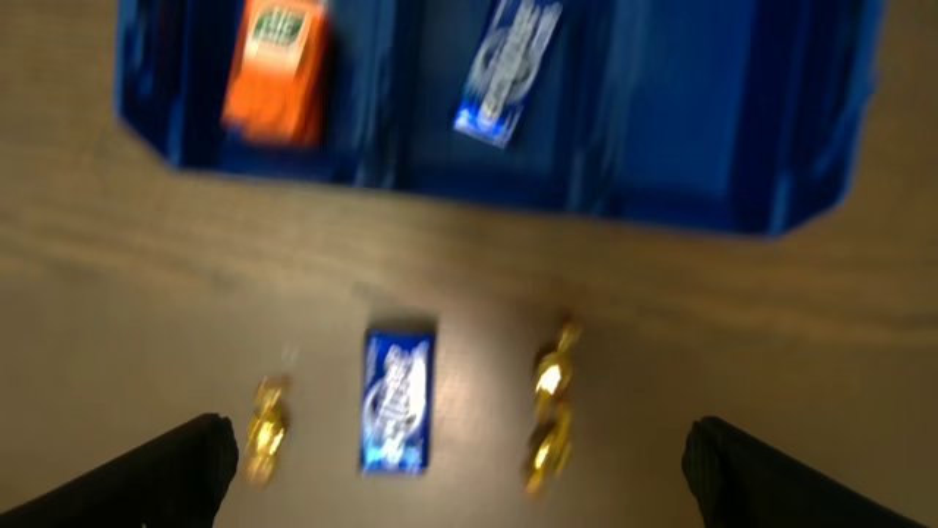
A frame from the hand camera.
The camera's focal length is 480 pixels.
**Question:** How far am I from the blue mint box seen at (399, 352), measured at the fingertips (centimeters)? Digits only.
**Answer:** 16.1

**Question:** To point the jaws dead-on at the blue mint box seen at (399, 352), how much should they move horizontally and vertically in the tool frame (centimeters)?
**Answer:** 3.8 to the left, 8.6 down

